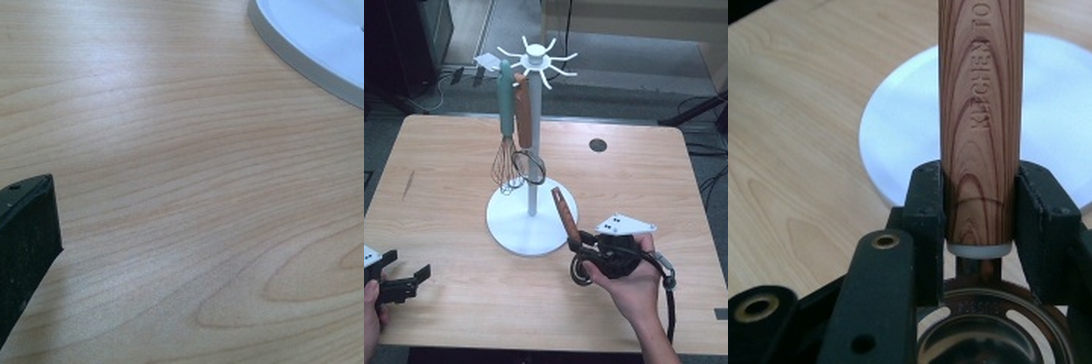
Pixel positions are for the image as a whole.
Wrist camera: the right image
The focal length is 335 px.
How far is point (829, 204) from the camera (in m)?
0.239
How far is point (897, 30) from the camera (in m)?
0.364
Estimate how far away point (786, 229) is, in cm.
23.1
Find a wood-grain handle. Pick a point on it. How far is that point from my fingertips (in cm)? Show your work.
Where the fingertips would meet: pixel (985, 199), depth ≈ 11.2 cm
Wood-grain handle: pixel (980, 117), depth ≈ 9.0 cm
Forward = object depth - fingertip depth = 9.0 - 11.2 = -2.2 cm
Right of the fingertips ≈ -0.3 cm
Down from the fingertips ≈ -2.3 cm
Straight-line distance = √(forward² + right² + down²) = √((-2.2)² + (-0.3)² + (-2.3)²) = 3.2 cm
